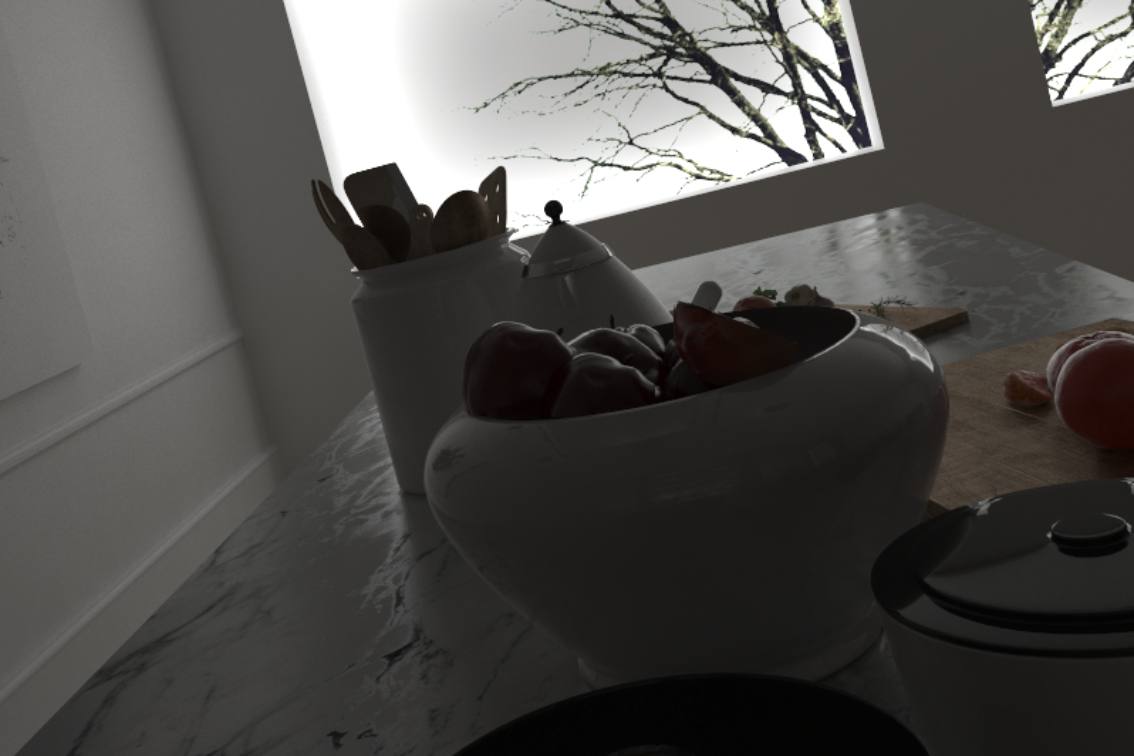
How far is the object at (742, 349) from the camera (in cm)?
60.2
